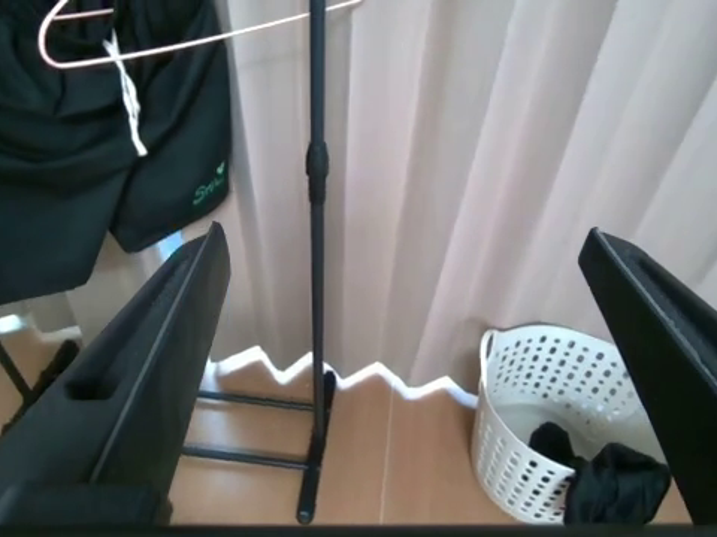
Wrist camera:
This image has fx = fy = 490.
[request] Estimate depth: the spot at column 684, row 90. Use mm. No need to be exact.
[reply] 728 millimetres
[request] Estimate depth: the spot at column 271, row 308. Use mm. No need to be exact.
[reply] 1176 millimetres
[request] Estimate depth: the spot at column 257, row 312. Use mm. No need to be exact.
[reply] 1245 millimetres
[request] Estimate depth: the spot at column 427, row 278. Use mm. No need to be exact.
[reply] 1068 millimetres
